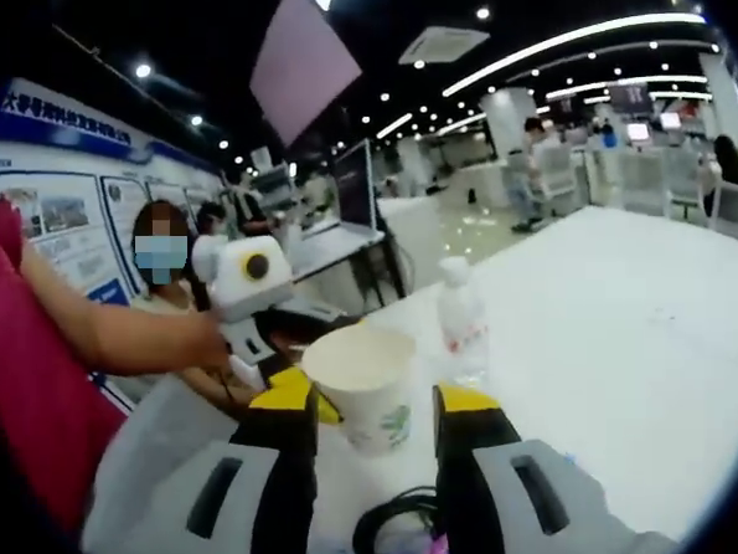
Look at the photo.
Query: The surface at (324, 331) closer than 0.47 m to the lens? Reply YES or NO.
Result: YES
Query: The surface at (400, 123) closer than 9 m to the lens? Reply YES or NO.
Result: YES
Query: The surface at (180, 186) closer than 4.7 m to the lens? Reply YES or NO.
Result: YES
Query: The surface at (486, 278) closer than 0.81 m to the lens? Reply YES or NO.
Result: YES
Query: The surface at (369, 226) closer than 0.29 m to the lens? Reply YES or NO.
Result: NO
